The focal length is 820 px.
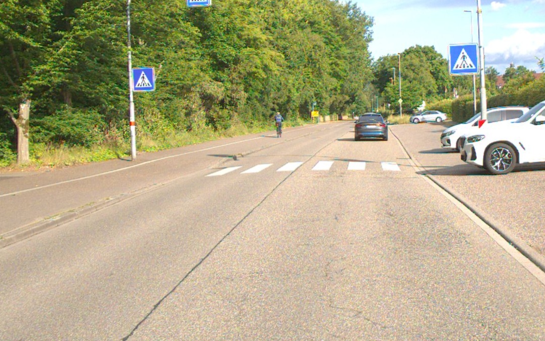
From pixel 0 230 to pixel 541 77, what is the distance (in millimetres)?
33889

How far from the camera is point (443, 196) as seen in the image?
15.6 m

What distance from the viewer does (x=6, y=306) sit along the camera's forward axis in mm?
7774

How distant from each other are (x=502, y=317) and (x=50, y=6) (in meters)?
22.1

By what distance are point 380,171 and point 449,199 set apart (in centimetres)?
853

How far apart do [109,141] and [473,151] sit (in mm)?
19058

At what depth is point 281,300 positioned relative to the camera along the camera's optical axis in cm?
705

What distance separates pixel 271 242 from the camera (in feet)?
33.7

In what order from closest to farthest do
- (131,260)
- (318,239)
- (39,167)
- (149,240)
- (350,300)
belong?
(350,300), (131,260), (318,239), (149,240), (39,167)

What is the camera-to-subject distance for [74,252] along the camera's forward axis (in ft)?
35.9

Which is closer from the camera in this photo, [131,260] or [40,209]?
[131,260]

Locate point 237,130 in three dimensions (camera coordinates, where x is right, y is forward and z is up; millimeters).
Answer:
(-2592, 61001, 2816)

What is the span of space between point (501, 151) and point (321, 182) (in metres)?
4.33

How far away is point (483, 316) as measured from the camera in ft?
21.0

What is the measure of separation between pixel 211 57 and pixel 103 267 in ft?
152

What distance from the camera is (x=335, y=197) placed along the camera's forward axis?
15.6 meters

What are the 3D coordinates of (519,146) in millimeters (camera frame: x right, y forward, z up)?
(5806, 18860, 527)

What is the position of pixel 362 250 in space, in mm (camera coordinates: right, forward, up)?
(1064, 9652, -899)

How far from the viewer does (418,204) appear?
46.9 feet

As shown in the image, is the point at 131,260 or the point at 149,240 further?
the point at 149,240

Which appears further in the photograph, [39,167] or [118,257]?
[39,167]

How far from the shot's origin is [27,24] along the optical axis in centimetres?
2629

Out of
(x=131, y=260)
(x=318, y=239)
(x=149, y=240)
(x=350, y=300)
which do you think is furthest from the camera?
(x=149, y=240)
